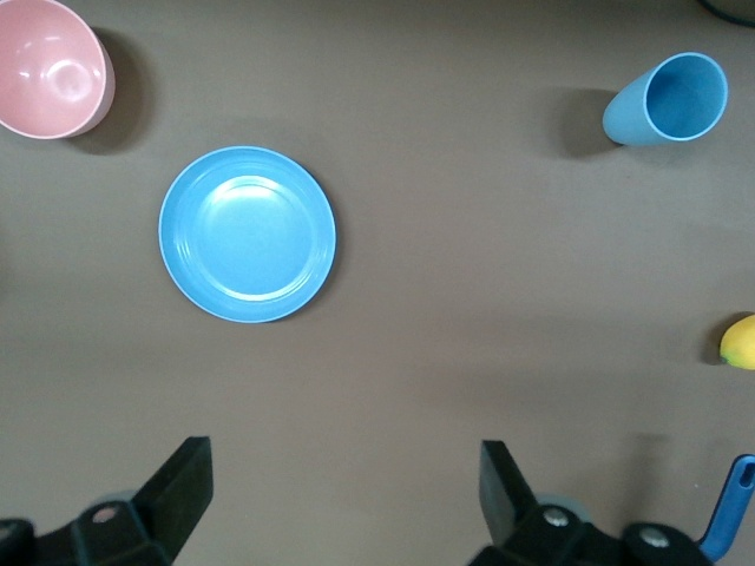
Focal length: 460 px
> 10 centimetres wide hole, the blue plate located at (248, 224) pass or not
No.
